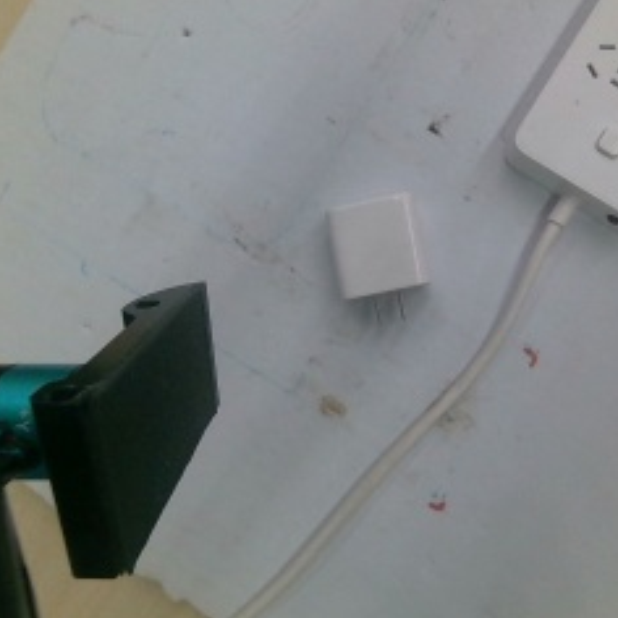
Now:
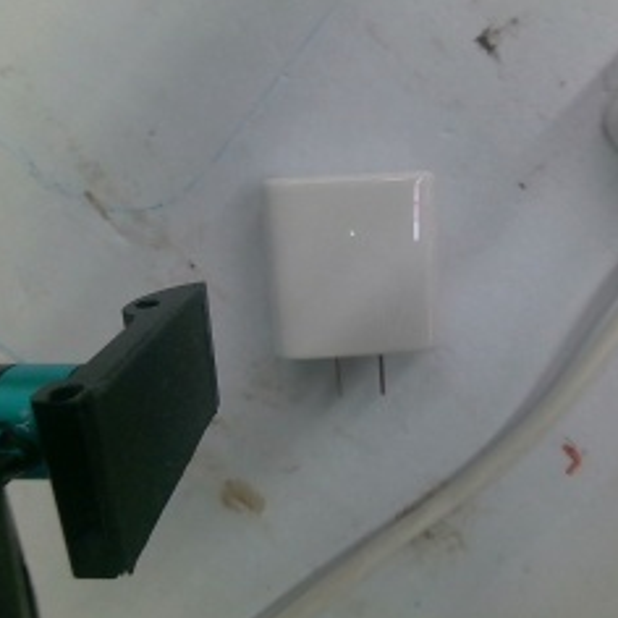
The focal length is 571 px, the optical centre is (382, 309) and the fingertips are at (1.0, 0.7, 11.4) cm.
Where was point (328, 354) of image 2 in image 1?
[367, 294]
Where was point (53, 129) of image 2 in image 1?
[217, 209]
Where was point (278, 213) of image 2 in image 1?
[335, 227]
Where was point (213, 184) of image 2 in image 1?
[300, 224]
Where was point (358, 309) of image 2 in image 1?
[381, 268]
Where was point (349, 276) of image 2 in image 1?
[374, 251]
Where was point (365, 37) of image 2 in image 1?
[371, 138]
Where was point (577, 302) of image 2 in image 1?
[511, 258]
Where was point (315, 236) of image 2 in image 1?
[355, 234]
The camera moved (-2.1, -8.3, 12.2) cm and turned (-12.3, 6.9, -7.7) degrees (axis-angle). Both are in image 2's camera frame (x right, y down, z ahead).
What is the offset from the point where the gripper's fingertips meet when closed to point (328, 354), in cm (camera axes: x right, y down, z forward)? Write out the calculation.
In image 1: (367, 294)
Lens distortion: small
Corrected for the turn = (367, 294) rotated by (12.3, -6.9, 7.7) degrees = (307, 161)
Shift in y = 161 - 354 = -193 px
Pixels from centre = 161 - 309 = -148 px
Depth = (focal length · move down - pixels from centre · move ahead) / shift = (571 · (-8.3) - (-148) · 12.2) / (-193) = (-4739.3 - (-1805.6)) / (-193) = -2933.7 / (-193) = 15.2 cm
Right of the camera = (x - centre x) · depth / focal length = (328 - 382) · 15.2 / 571 = -1.4 cm
Down from the camera = (y - centre y) · depth / focal length = (354 - 309) · 15.2 / 571 = 1.2 cm
Offset = (right, down, depth) - fingertips = (-1.4, 1.2, 15.2) - (1.0, 0.7, 11.4) = (-2.4, 0.5, 3.8) cm
Would the fingertips close on that exact spot? no
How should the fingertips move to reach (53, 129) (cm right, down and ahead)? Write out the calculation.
In image 1: (217, 209)
Lens distortion: small
Corrected for the turn = (217, 209) rotated by (12.3, -6.9, 7.7) degrees = (150, 39)
Shift in x = 150 - 53 = 97 px
Pixels from centre = 150 - 382 = -232 px
Depth = (focal length · move right - pixels from centre · move ahead) / shift = (571 · (-2.1) - (-232) · 12.2) / 97 = (-1199.1 - (-2830.4)) / 97 = 1631.3 / 97 = 16.8 cm
Right of the camera = (x - centre x) · depth / focal length = (53 - 382) · 16.8 / 571 = -9.7 cm
Down from the camera = (y - centre y) · depth / focal length = (129 - 309) · 16.8 / 571 = -5.3 cm
Offset = (right, down, depth) - fingertips = (-9.7, -5.3, 16.8) - (1.0, 0.7, 11.4) = (-10.7, -6.0, 5.4) cm
Would the fingertips close on that exact spot? no
